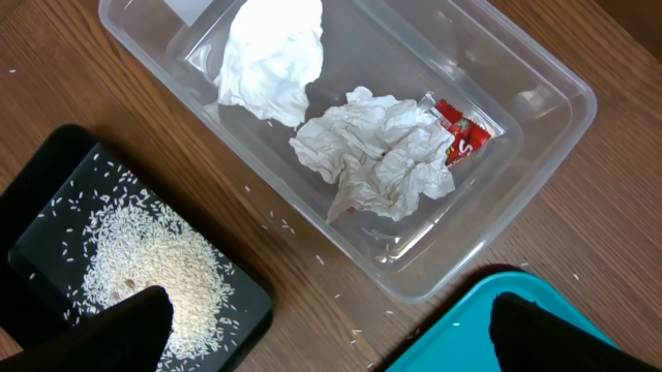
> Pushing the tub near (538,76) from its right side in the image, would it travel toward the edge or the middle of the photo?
the middle
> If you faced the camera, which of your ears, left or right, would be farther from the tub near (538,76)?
right
